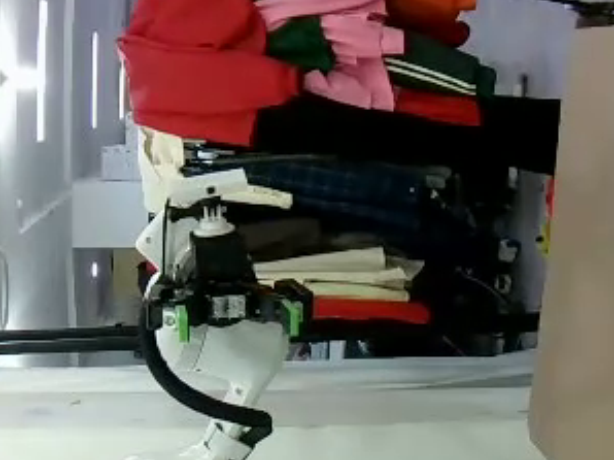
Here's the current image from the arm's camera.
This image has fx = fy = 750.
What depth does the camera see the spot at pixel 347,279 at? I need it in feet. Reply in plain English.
The camera's distance to the spot at pixel 347,279 comes out to 6.6 feet.
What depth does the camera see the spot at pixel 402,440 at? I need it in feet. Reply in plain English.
The camera's distance to the spot at pixel 402,440 comes out to 6.3 feet.
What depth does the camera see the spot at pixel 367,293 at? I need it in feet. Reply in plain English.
The camera's distance to the spot at pixel 367,293 comes out to 6.7 feet.
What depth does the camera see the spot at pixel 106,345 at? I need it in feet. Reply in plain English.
The camera's distance to the spot at pixel 106,345 comes out to 7.0 feet.
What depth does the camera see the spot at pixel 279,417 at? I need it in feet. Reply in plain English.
The camera's distance to the spot at pixel 279,417 comes out to 6.3 feet.
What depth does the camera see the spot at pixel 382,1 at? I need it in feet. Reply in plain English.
The camera's distance to the spot at pixel 382,1 comes out to 6.1 feet.
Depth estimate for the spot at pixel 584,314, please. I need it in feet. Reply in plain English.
The spot at pixel 584,314 is at a depth of 3.0 feet.
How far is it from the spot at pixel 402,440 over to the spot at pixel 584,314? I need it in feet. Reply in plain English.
Going straight from the spot at pixel 402,440 to the spot at pixel 584,314 covers 3.7 feet.
